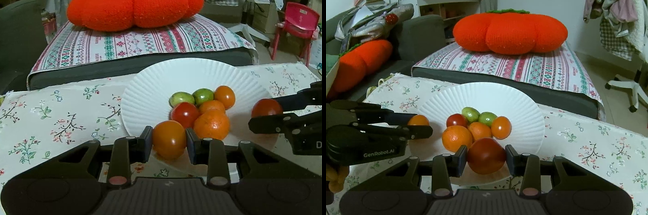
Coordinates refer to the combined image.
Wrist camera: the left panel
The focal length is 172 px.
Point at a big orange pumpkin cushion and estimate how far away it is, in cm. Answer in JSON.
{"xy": [135, 3], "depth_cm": 30.9}
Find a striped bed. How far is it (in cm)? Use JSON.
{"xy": [137, 44], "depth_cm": 34.3}
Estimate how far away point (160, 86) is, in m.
0.26
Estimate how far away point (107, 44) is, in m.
0.33
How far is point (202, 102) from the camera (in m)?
0.24
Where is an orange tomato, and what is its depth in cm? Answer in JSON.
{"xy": [169, 138], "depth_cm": 13.9}
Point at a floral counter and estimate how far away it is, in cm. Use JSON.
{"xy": [47, 116], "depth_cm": 22.1}
